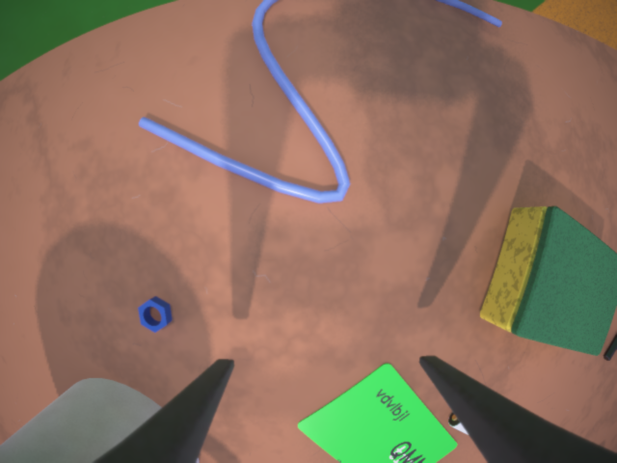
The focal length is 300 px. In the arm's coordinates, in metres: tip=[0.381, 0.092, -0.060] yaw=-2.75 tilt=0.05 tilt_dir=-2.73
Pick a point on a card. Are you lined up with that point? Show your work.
Card: pixel (379, 423)
Spot straight below the gripper: (322, 344)
Error right in the picture ≈ 0.029 m
Error up in the picture ≈ -0.047 m
Picture right, in the arm's axes = (cos(yaw), sin(yaw)) = (cos(-2.75), sin(-2.75)) = (-0.924, -0.382)
Picture up, in the arm's axes = (-sin(yaw), cos(yaw)) = (0.382, -0.924)
Move = error right × picture right + error up × picture up = 0.029 × (-0.924, -0.382) + (-0.047) × (0.382, -0.924) = (-0.045, 0.032) m
New position = tip + move = (0.381, 0.092) + (-0.045, 0.032) = (0.336, 0.124) m
Length of the move = √((-0.045)² + 0.032²) = 0.055 m
Lined up (within 0.02 m)? 0.055 ≥ 0.02, so no
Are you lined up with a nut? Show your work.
Nut: pixel (149, 318)
Spot straight below the gripper: (322, 344)
Error right in the picture ≈ -0.076 m
Error up in the picture ≈ 0.011 m
Picture right, in the arm's axes = (cos(yaw), sin(yaw)) = (cos(-2.75), sin(-2.75)) = (-0.924, -0.382)
Picture up, in the arm's axes = (-sin(yaw), cos(yaw)) = (0.382, -0.924)
Move = error right × picture right + error up × picture up = -0.076 × (-0.924, -0.382) + 0.011 × (0.382, -0.924) = (0.074, 0.019) m
New position = tip + move = (0.381, 0.092) + (0.074, 0.019) = (0.455, 0.111) m
Length of the move = √(0.074² + 0.019²) = 0.076 m
Lined up (within 0.02 m)? 0.076 ≥ 0.02, so no
